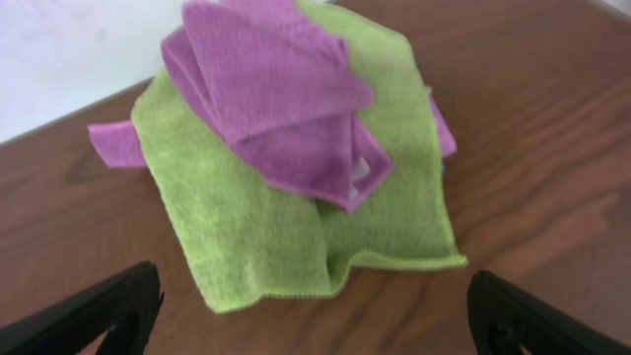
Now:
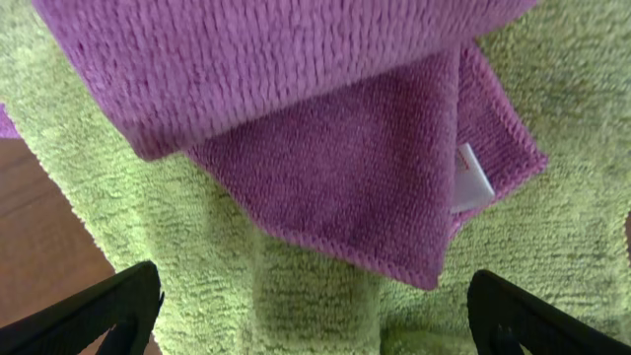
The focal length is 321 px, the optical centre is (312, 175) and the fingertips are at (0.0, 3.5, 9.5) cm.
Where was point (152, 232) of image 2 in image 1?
[206, 206]
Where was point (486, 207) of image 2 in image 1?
[376, 190]
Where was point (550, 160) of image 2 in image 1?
[400, 168]
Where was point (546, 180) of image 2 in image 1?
[402, 180]
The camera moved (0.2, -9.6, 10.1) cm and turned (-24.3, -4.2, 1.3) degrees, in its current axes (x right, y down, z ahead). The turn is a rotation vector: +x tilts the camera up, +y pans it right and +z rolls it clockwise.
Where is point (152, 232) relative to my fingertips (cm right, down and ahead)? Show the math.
In image 1: (206, 206)
Lens distortion: small
With the camera's turn undone = (206, 206) rotated by (24.3, 4.2, -1.3) degrees = (226, 69)
Shift in y = 69 − 232 = -163 px
Pixels from centre = 69 − 175 = -106 px
Depth = (focal length × move down − pixels from centre × move ahead) / shift = (321 × (-9.6) − (-106) × 10.1) / (-163) = (-3081.6 − (-1070.6)) / (-163) = -2011 / (-163) = 12.3 cm
Right of the camera = (x − centre x) × depth / focal length = (152 − 312) × 12.3 / 321 = -6.1 cm
Down from the camera = (y − centre y) × depth / focal length = (232 − 175) × 12.3 / 321 = 2.2 cm
From the fingertips = (right, down, depth) − fingertips = (-6.1, 2.2, 12.3) − (0.0, 3.5, 9.5) = (-6.1, -1.3, 2.8) cm
Would the fingertips close on that exact spot? no
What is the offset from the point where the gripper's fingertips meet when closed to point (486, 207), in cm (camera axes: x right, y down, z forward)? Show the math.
In image 1: (376, 190)
Lens distortion: small
With the camera's turn undone = (376, 190) rotated by (24.3, 4.2, -1.3) degrees = (406, 45)
Shift in y = 45 − 207 = -162 px
Pixels from centre = 45 − 175 = -130 px
Depth = (focal length × move down − pixels from centre × move ahead) / shift = (321 × (-9.6) − (-130) × 10.1) / (-162) = (-3081.6 − (-1313)) / (-162) = -1768.6 / (-162) = 10.9 cm
Right of the camera = (x − centre x) × depth / focal length = (486 − 312) × 10.9 / 321 = 5.9 cm
Down from the camera = (y − centre y) × depth / focal length = (207 − 175) × 10.9 / 321 = 1.1 cm
From the fingertips = (right, down, depth) − fingertips = (5.9, 1.1, 10.9) − (0.0, 3.5, 9.5) = (5.9, -2.4, 1.4) cm
Would the fingertips close on that exact spot? no
